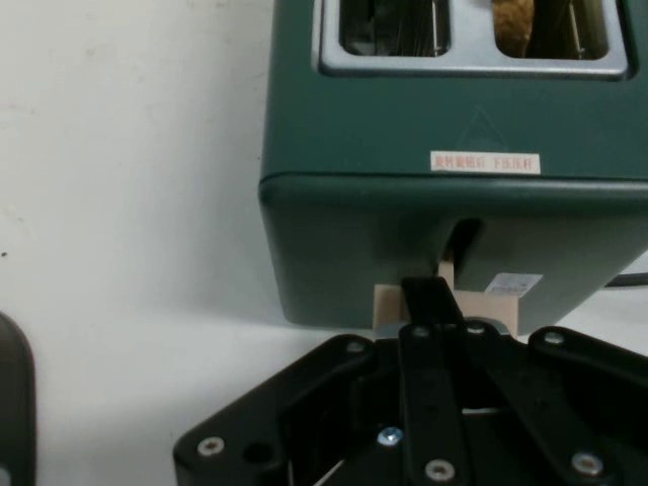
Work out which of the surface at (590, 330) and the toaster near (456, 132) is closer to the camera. toaster near (456, 132)
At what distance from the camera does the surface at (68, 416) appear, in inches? 11.7
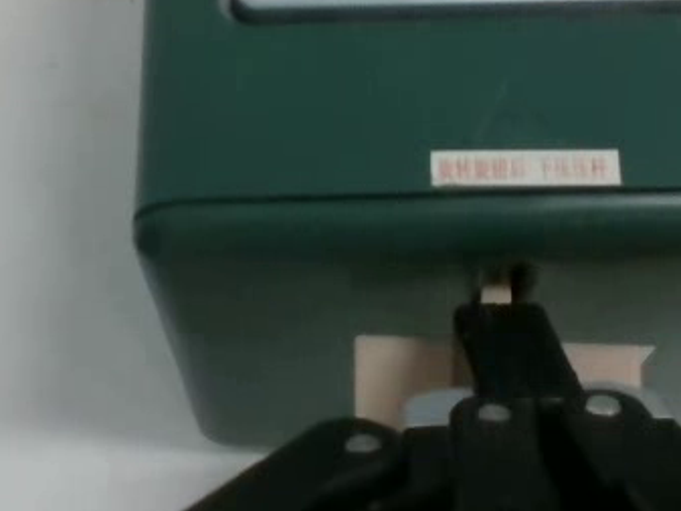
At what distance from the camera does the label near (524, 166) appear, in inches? 7.7
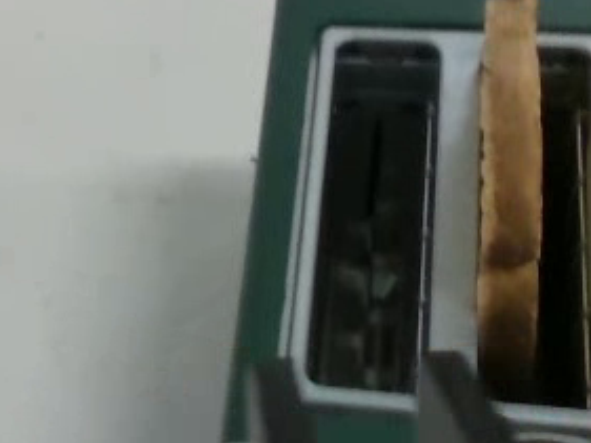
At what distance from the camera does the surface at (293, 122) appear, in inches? 16.3
